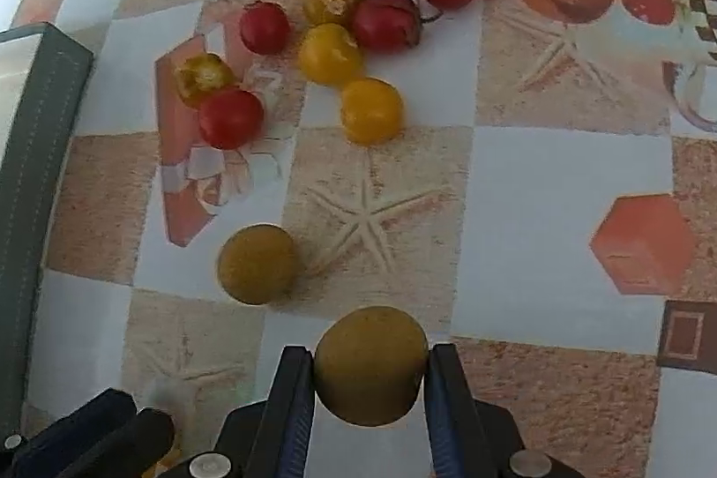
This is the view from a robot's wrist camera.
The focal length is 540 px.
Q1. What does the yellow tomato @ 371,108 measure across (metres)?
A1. 0.020 m

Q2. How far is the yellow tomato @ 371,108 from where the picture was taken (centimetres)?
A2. 16.8 cm

